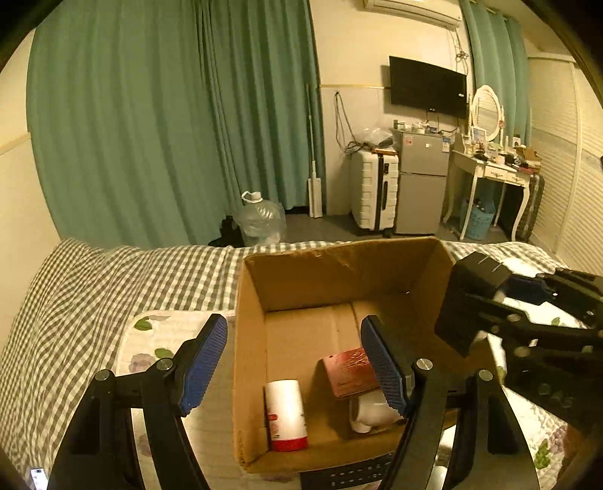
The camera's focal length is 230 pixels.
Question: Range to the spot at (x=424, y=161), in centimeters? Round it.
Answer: It's 134 centimeters away.

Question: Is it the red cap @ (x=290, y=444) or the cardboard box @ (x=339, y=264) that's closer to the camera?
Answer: Going with the red cap.

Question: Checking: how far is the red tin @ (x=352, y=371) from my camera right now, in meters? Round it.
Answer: It's roughly 0.21 meters from the lens.

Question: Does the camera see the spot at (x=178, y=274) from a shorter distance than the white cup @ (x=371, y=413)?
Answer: no

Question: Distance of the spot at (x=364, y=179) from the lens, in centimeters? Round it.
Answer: Approximately 145 centimeters.

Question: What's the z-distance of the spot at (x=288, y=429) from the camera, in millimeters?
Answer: I'd say 178 millimeters.

